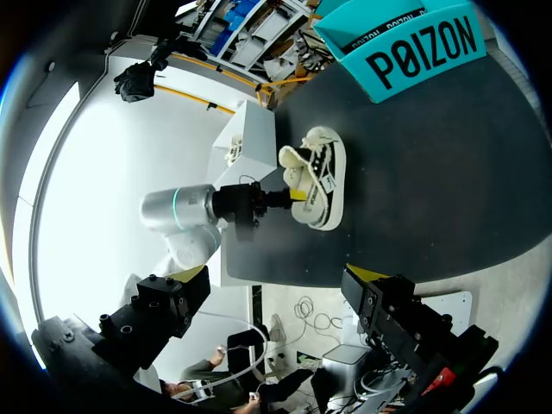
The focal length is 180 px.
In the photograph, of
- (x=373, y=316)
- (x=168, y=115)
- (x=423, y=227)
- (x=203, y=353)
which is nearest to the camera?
(x=373, y=316)

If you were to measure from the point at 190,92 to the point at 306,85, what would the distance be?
1.851 meters

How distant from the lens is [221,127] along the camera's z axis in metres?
1.910

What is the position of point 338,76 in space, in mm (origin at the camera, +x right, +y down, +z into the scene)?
(192, -405, 446)

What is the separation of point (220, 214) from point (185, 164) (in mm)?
1527

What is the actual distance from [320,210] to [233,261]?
0.538 metres

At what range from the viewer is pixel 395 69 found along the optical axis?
0.232 metres

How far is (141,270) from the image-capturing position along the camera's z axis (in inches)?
46.04

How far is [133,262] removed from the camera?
1.139m

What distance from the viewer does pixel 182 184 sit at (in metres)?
1.562

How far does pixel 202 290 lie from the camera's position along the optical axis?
0.320ft

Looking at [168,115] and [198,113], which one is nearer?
[168,115]

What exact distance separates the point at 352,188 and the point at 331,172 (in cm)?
5.9

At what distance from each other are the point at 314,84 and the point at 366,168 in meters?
0.402

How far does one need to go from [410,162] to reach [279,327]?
5.738 ft

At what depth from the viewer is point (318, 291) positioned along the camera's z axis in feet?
4.064

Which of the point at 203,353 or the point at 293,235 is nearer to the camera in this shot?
the point at 293,235

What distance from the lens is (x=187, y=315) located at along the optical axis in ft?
0.244

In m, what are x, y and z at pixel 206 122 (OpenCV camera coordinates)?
(-0.797, -0.923, 1.798)

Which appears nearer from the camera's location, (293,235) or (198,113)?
(293,235)

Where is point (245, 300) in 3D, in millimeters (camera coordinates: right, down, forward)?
(-338, 1007, 1715)

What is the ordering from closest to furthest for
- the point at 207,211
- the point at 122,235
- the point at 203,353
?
1. the point at 207,211
2. the point at 122,235
3. the point at 203,353

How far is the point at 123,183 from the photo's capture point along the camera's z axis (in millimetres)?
1193
